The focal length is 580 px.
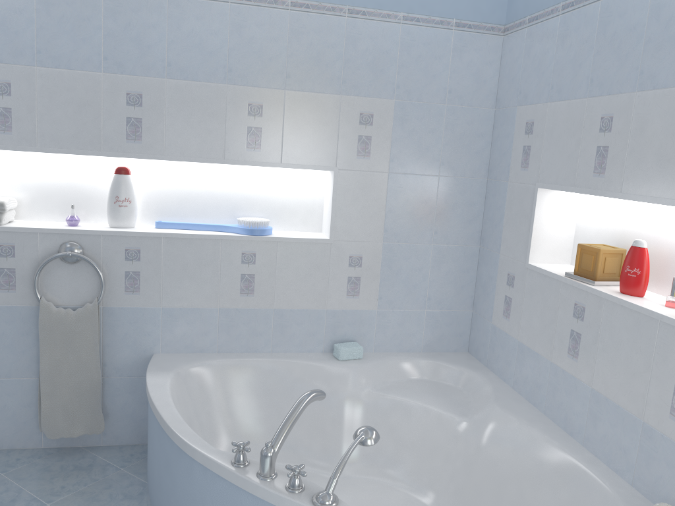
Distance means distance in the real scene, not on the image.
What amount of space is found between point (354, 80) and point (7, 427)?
219 centimetres

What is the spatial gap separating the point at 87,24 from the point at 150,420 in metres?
1.62

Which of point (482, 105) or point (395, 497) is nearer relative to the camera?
point (395, 497)

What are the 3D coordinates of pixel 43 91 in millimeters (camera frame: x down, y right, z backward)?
(-661, -1199, -2387)

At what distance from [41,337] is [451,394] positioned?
181cm

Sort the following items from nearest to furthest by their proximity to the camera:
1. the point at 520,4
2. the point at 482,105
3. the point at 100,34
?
1. the point at 100,34
2. the point at 520,4
3. the point at 482,105

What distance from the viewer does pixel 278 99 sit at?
2.58m

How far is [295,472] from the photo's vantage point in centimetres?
167

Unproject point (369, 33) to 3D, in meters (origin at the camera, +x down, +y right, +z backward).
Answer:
(-0.98, 0.14, -2.61)

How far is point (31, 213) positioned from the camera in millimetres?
2638

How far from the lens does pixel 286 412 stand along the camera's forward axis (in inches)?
105

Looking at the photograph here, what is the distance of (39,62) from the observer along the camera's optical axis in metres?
2.36

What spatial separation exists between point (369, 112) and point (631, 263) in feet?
4.27

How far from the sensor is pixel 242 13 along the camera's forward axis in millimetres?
2488

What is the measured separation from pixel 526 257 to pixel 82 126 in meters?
1.95

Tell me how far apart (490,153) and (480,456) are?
1404 millimetres

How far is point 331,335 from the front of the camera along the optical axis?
283cm

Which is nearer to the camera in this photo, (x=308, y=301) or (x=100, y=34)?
(x=100, y=34)

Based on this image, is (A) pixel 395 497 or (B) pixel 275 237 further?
(B) pixel 275 237

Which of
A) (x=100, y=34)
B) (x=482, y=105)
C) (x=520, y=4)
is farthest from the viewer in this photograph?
(x=482, y=105)

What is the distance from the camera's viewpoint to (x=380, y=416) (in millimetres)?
2605

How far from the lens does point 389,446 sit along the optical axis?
101 inches

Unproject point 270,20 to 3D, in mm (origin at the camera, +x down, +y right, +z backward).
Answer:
(-1003, -288, -2517)
